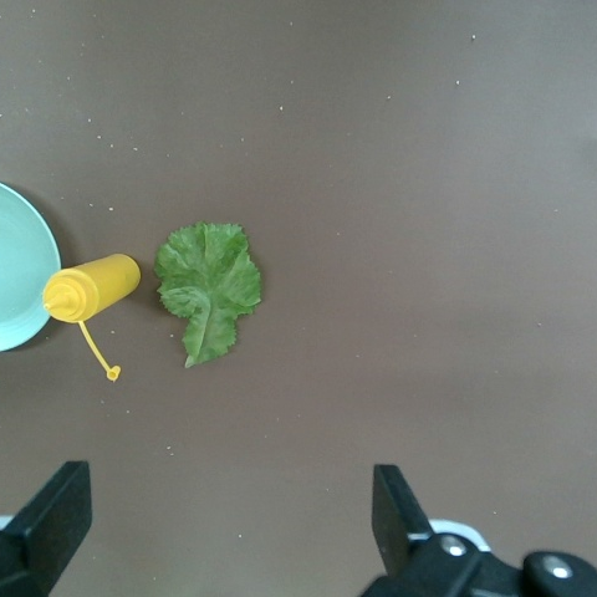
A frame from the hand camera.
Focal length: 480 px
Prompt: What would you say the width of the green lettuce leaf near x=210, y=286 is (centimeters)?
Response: 10.9 centimeters.

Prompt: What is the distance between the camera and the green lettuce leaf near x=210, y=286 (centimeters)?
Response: 54.1 centimeters.

